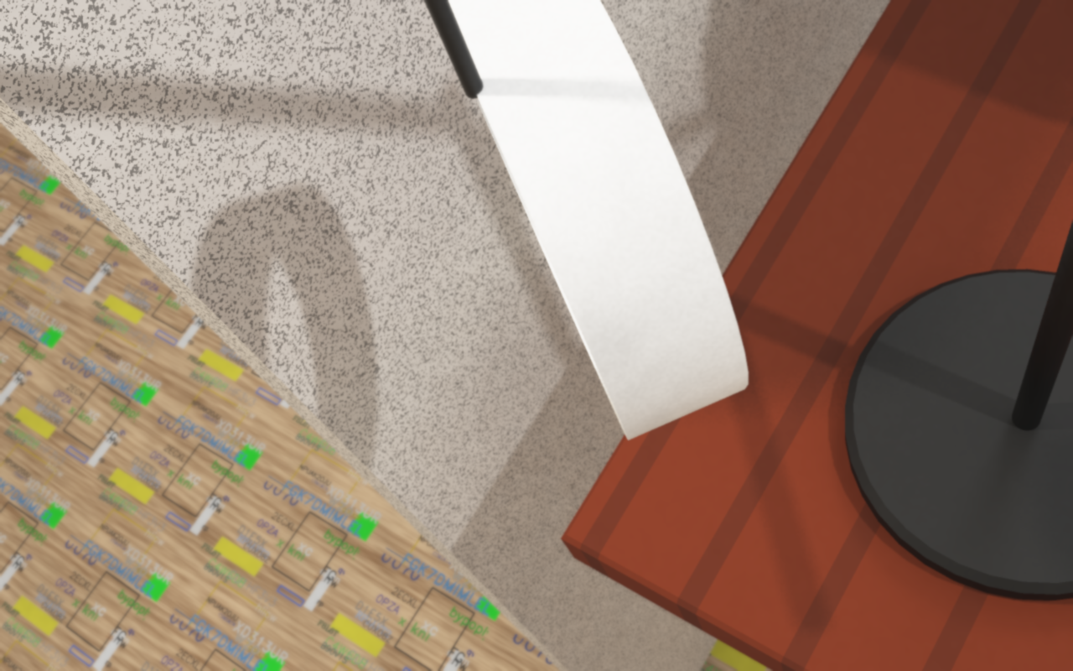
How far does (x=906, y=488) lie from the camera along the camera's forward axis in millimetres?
413

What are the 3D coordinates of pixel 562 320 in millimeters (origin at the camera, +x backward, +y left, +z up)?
(-621, -13, 8)

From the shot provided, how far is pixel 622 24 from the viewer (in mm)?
544

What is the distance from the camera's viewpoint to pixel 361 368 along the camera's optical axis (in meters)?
0.476

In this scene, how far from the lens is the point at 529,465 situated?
0.662m

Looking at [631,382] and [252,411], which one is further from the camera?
[252,411]

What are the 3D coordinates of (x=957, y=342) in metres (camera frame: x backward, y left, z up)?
(-0.433, -0.152, -0.003)

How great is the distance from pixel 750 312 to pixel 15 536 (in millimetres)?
1375

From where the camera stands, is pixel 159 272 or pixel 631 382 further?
pixel 159 272

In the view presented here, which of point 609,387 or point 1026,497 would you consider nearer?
point 609,387

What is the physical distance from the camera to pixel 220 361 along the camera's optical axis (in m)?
1.627

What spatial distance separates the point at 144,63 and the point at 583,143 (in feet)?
0.603

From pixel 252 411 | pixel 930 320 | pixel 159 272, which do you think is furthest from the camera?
pixel 252 411

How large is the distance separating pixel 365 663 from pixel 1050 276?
1105 millimetres

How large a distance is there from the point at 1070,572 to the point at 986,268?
0.406ft

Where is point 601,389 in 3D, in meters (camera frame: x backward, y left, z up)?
(-0.708, -0.038, -0.032)

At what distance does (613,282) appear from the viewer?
18.8cm

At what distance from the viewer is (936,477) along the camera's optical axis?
0.412m

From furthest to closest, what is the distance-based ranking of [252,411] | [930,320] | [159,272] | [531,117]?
[252,411]
[930,320]
[159,272]
[531,117]

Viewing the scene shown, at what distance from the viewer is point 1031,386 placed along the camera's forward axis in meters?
0.383

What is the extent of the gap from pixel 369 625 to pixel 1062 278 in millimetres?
1193

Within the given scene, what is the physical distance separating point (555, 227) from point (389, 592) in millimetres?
1292

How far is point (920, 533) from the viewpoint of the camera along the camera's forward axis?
1.330 ft
